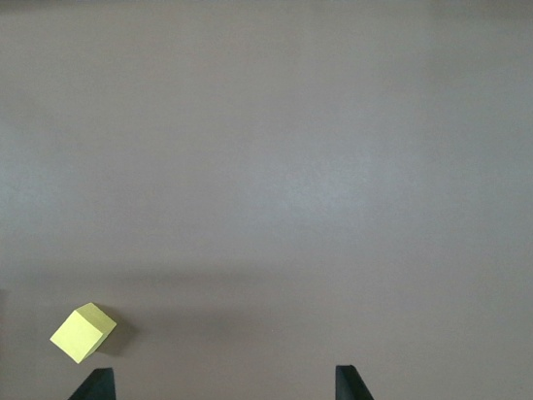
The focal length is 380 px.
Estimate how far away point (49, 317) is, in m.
0.644
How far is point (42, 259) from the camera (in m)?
0.641
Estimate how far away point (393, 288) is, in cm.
61.9
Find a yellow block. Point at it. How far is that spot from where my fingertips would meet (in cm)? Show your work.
Where the fingertips would meet: at (226, 371), depth: about 16.4 cm
Yellow block: at (83, 332), depth: about 58.1 cm
Forward = object depth - fingertip depth = 58.1 - 16.4 = 41.7 cm
Right of the fingertips: about -24.8 cm
Down from the fingertips: about 9.3 cm
Distance = sqrt(forward^2 + right^2 + down^2) = sqrt(41.7^2 + (-24.8)^2 + 9.3^2) = 49.4 cm
